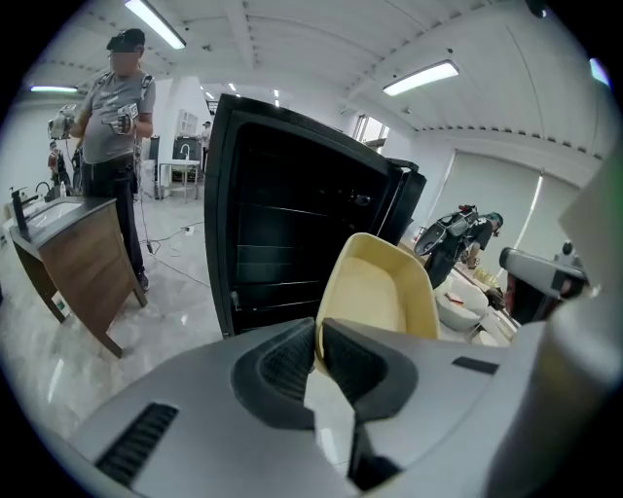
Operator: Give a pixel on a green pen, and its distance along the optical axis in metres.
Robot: Not in view
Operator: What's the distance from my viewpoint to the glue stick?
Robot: No glue stick visible
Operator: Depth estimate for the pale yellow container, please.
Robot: About 0.161 m
